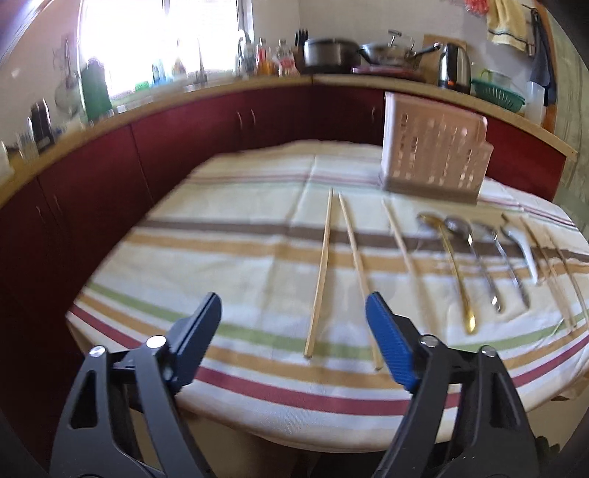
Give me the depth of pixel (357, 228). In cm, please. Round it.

~26 cm.

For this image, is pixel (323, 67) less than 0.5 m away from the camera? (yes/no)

No.

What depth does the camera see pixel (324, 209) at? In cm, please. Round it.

~29 cm.

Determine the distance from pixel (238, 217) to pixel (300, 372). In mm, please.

~208 mm.

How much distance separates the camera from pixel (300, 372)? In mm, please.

~139 mm.

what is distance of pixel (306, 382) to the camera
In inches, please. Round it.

~5 in.

